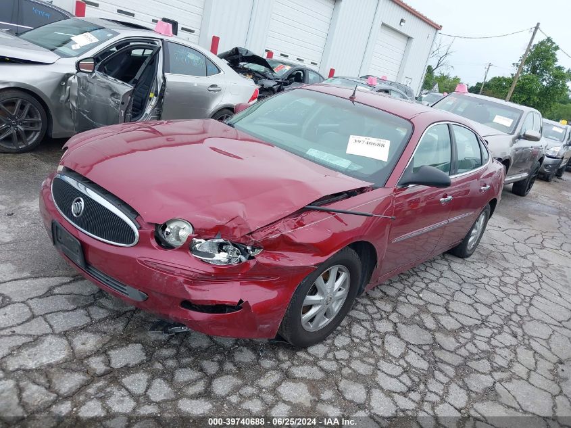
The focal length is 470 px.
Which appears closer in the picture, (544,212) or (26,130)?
(26,130)

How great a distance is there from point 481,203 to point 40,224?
166 inches

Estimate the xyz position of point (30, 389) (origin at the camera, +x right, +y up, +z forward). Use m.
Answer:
(-1.23, -0.85, 2.28)

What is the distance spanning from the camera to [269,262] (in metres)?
2.49

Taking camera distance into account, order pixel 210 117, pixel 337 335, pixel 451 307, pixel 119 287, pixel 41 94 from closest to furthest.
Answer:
pixel 119 287
pixel 337 335
pixel 451 307
pixel 41 94
pixel 210 117

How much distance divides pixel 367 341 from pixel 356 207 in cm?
105

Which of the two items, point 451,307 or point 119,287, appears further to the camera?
point 451,307

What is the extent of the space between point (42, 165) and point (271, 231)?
385 cm

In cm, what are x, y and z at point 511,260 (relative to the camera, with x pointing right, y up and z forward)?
(283, -58, 593)

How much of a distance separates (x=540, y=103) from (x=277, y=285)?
45244 mm

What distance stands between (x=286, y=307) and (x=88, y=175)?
4.46 ft

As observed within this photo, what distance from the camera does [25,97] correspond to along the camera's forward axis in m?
5.04

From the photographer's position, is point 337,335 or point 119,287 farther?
point 337,335

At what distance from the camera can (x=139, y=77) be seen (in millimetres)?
5844

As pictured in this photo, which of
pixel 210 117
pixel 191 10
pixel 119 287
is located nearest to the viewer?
pixel 119 287

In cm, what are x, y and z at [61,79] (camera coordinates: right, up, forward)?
(-250, 150, 527)

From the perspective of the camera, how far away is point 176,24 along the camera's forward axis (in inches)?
345

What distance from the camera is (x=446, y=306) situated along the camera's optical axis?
4250mm

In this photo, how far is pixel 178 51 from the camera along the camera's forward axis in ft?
20.4

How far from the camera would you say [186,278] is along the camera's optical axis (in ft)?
7.78

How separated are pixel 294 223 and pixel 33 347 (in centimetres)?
157

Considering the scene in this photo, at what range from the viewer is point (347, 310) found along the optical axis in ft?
10.7

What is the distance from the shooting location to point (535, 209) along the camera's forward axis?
30.6 feet
